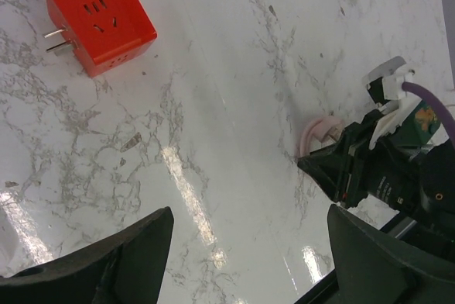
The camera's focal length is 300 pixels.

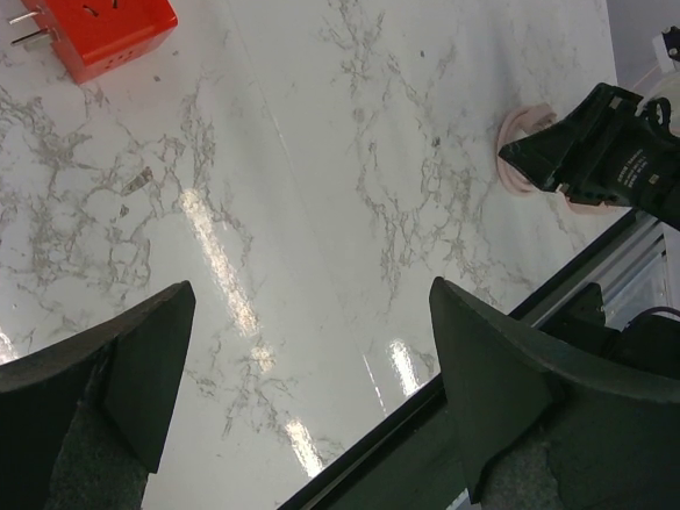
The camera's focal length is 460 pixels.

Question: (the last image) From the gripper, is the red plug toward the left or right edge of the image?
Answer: left

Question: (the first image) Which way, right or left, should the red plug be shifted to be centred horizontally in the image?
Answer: right

